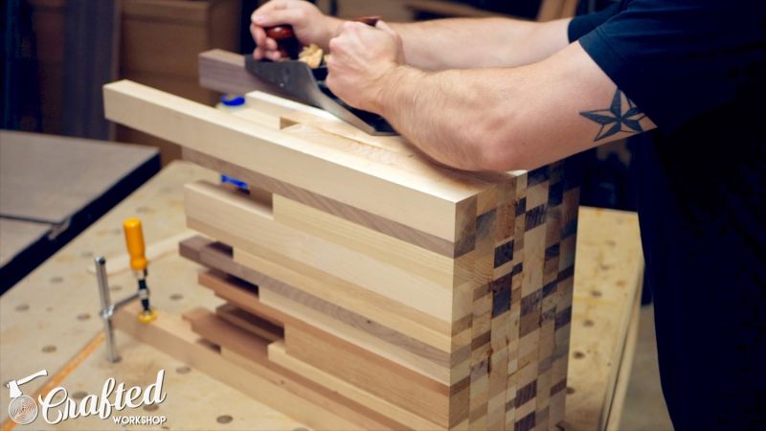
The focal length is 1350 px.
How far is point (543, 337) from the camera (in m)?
2.035
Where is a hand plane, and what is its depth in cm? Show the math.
Pixel: (312, 82)
Opposite edges: (247, 56), (394, 134)
Apparent size = √((394 - 247)² + (134 - 56)²) = 166 px
Real size ≈ 27.0 cm
Depth = focal length × real size / apparent size = 1350 × 27.0 / 166 = 219.6 cm
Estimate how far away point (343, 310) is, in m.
1.952
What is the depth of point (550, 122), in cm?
174.4
